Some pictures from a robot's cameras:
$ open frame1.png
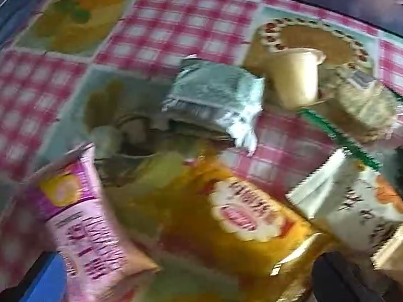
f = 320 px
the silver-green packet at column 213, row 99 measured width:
2.6 in
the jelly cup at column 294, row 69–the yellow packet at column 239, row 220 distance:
4.6 in
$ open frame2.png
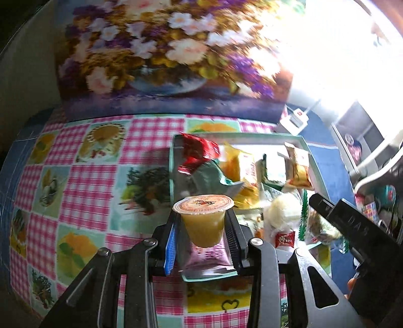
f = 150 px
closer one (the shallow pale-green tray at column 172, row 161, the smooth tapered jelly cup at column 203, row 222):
the smooth tapered jelly cup
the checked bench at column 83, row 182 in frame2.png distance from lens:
9.3 in
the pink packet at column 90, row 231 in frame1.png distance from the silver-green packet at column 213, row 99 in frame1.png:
4.5 in
